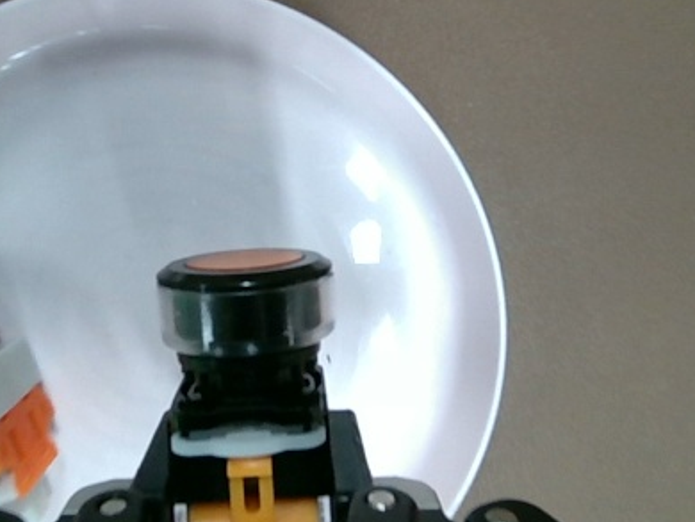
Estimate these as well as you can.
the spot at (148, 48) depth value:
18 cm
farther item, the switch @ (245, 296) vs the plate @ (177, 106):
the plate
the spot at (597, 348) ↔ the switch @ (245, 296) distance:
13 cm
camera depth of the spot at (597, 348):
21 cm
